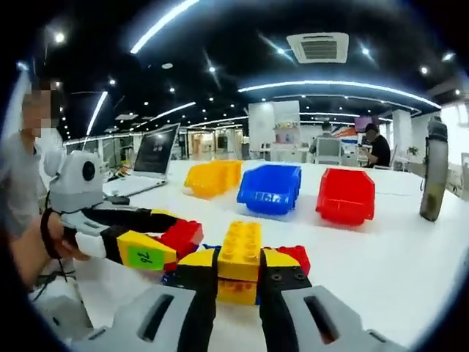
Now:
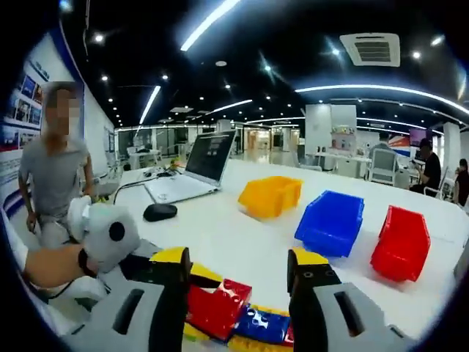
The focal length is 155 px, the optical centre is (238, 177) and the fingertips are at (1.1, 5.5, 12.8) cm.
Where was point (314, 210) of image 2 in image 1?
[252, 176]
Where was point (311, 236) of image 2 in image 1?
[251, 197]
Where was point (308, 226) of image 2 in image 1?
[248, 189]
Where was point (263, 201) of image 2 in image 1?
[207, 181]
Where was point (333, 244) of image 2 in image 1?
[275, 202]
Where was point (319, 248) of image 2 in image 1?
[262, 207]
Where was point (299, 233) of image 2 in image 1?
[240, 196]
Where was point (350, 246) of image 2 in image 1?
[293, 202]
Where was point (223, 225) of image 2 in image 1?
[173, 205]
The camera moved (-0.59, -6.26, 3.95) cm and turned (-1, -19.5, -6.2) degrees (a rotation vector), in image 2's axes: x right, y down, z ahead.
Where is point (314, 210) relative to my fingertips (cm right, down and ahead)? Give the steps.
Match in image 1: (252, 176)
Lens distortion: too large to triangulate
Depth ≈ 28.9 cm
Right of the camera ≈ 16.0 cm
Down from the camera ≈ 6.8 cm
Offset = (right, down, depth) − fingertips = (16.0, 6.8, 28.9) − (1.1, 5.5, 12.8) = (14.9, 1.3, 16.1) cm
Between the fingers? no
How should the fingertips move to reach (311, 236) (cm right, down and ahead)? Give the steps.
Match in image 1: (251, 197)
Lens distortion: too large to triangulate
Depth ≈ 24.2 cm
Right of the camera ≈ 13.1 cm
Down from the camera ≈ 10.6 cm
Offset = (right, down, depth) − fingertips = (13.1, 10.6, 24.2) − (1.1, 5.5, 12.8) = (12.0, 5.1, 11.4) cm
Between the fingers? no
